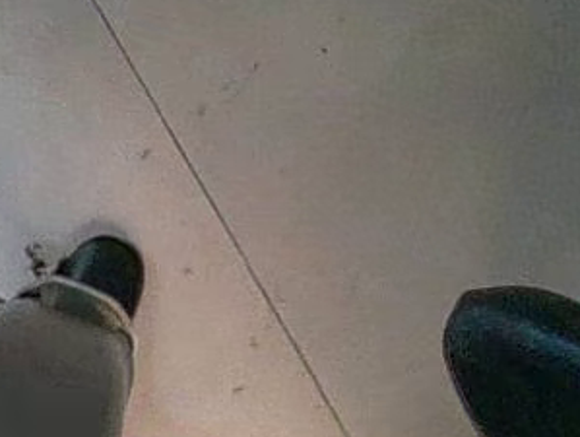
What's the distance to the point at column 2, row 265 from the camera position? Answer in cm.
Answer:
61.8
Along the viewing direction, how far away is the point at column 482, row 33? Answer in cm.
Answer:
65.8
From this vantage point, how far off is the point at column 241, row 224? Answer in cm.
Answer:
64.2
